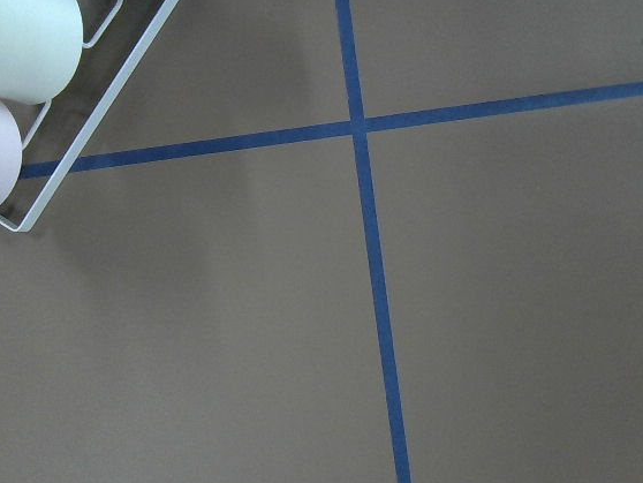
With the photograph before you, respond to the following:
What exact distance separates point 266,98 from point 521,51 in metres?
0.18

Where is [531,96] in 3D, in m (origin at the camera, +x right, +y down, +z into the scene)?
(0.149, -0.103, 0.385)

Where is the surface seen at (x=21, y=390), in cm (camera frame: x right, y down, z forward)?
(-22.2, 11.0, 38.9)

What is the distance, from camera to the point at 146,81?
15.27 inches

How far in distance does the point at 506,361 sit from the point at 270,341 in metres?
0.17

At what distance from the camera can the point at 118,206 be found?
388 mm

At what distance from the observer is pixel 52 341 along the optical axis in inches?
15.29

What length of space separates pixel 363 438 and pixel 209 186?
215 millimetres

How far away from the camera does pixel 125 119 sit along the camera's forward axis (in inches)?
15.28

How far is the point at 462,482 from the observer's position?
385 mm

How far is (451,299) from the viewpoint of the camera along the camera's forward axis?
38.6cm

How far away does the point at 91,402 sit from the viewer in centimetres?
38.8

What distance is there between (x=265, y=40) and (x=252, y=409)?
0.27 metres

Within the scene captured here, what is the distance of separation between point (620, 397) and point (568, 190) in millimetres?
153

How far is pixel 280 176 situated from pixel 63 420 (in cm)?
24.0

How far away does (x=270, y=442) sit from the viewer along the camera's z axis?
15.22 inches

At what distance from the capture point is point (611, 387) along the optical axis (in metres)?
0.38

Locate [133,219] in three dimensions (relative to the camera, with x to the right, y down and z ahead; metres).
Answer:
(-0.137, -0.016, 0.388)
